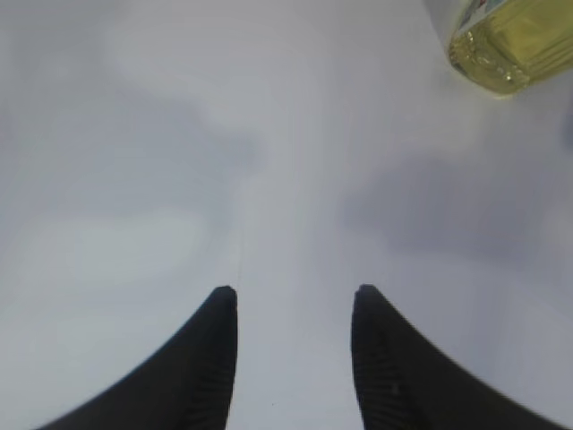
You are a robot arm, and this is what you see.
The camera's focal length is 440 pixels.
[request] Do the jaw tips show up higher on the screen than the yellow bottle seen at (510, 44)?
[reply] no
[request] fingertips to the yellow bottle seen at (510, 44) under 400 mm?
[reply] yes
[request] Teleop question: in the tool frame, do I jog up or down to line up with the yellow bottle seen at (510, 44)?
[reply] up
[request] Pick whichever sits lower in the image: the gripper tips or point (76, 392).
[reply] point (76, 392)
